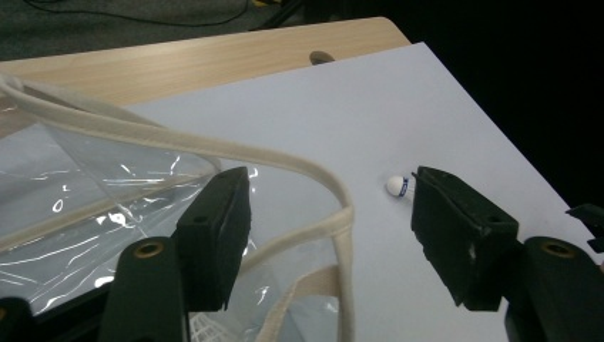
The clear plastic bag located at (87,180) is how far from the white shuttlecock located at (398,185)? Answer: 33.2 cm
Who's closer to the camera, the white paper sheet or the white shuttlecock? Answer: the white shuttlecock
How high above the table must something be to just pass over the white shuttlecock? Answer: 6.9 cm
